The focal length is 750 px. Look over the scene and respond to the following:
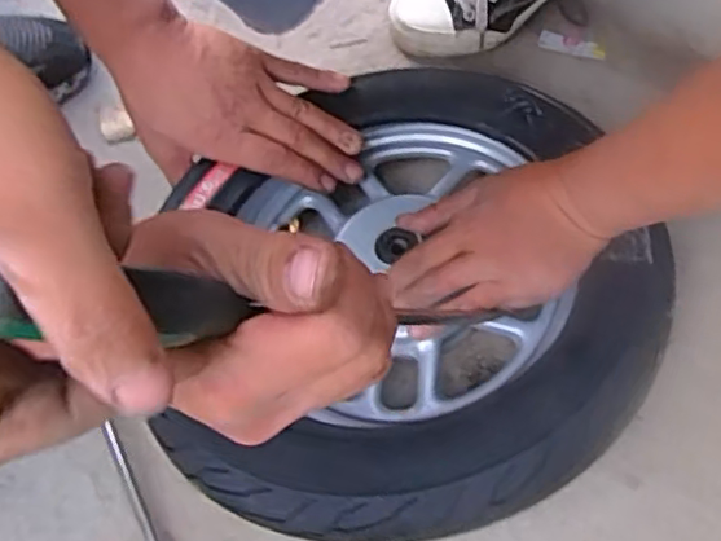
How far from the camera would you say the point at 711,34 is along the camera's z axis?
584mm

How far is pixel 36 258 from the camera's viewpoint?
0.629 feet

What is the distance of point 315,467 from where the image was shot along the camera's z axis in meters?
0.42

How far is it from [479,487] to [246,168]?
29.7 centimetres

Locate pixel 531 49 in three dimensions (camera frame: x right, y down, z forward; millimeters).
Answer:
(161, -204, 669)

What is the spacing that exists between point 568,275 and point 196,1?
1.604 feet

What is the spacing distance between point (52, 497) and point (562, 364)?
36.8 centimetres

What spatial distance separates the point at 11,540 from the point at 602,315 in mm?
421

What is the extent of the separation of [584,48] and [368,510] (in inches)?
17.68

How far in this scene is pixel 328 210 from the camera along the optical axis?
57.8 cm

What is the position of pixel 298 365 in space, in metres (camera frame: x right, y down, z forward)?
(-0.018, 0.032, 0.261)

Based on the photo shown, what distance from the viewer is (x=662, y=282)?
454 mm

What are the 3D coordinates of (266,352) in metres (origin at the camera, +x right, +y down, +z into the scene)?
(-0.029, 0.027, 0.260)

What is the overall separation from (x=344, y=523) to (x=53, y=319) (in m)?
0.26

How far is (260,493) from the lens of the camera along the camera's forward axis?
0.43 meters

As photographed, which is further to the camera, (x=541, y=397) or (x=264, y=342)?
(x=541, y=397)

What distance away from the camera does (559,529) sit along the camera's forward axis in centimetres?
47.1

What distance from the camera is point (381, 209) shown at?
22.23 inches

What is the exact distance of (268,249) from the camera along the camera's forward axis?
25.7cm
